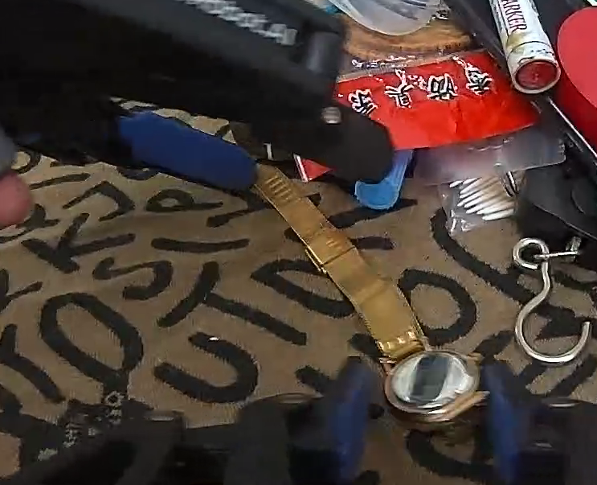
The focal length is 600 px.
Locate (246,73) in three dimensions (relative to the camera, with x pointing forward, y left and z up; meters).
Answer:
(0.107, 0.010, 0.031)

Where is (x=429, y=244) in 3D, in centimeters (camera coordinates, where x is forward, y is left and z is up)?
(20.3, -4.5, -0.1)

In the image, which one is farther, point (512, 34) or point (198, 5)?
point (512, 34)

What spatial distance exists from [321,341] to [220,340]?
31 mm

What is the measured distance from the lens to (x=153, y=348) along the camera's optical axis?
18.0cm

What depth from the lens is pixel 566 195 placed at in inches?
7.23

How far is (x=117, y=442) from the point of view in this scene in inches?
3.30

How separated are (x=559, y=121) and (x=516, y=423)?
0.131 metres

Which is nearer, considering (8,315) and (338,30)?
(338,30)

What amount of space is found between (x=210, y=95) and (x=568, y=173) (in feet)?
0.420

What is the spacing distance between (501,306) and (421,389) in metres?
0.061

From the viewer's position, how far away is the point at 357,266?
0.196m

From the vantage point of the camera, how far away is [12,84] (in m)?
0.115

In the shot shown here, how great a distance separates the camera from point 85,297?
0.198 m

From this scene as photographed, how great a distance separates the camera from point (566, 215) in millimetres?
181

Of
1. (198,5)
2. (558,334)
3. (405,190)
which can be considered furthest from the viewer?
(405,190)

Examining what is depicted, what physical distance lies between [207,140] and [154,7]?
120mm

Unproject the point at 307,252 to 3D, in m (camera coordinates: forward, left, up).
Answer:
(0.207, -0.003, -0.004)

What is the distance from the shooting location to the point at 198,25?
3.90 inches

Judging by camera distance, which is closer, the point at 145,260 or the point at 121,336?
the point at 121,336

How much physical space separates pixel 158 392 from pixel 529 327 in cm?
11.4

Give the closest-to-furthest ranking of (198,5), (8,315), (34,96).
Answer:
(198,5) < (34,96) < (8,315)

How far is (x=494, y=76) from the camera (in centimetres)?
21.3
